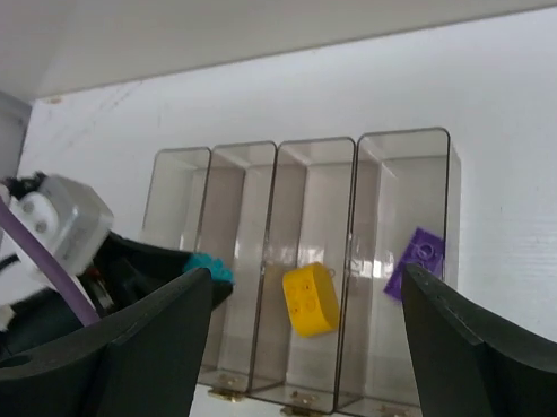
Query: Is the purple lego seen at 426,248 left or right of the gripper, and by how much in m? Return JSON. Positive means left.
Result: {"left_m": -0.093}
Query: Quick check: fingertips to the purple lego seen at 426,248, along the approach axis, how far in m? Return JSON.
Result: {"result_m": 0.139}
Query: In this image, how far are the gripper's fingertips from the rounded yellow lego seen at 311,297 in m? Return JSON.
Result: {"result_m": 0.244}
